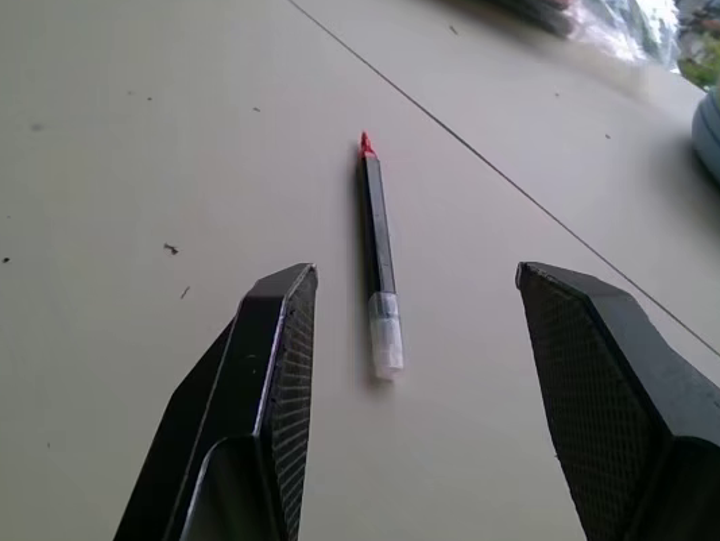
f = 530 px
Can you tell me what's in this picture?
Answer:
A slim dark stick with a red tip and a clear, whitish plastic piece on its other end lies on a pale, speckled surface between two black gripper jaws, with some clear plastic and a bluish object at the upper right.
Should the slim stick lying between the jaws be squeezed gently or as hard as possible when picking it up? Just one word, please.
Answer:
Gently
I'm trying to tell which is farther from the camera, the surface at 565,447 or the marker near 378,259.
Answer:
The marker near 378,259.
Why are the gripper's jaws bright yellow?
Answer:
They're actually black.
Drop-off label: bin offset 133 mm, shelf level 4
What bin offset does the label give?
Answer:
The label gives a bin offset of 133 mm.
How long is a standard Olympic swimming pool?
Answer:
A standard Olympic swimming pool is 50 metres long.
